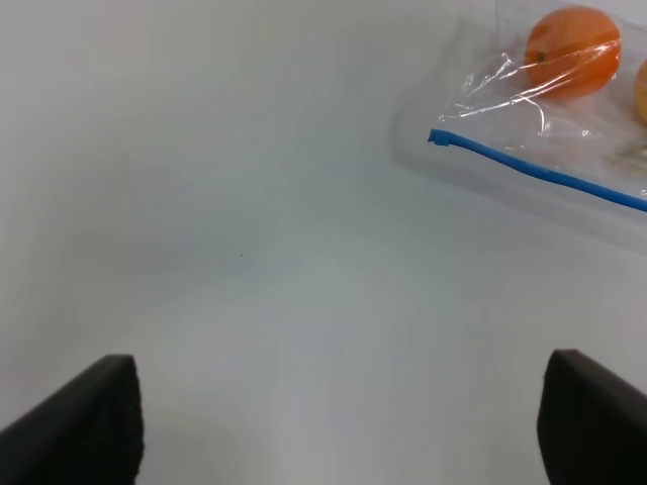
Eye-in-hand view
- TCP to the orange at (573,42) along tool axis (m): 0.38
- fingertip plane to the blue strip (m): 0.36
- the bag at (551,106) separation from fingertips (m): 0.44
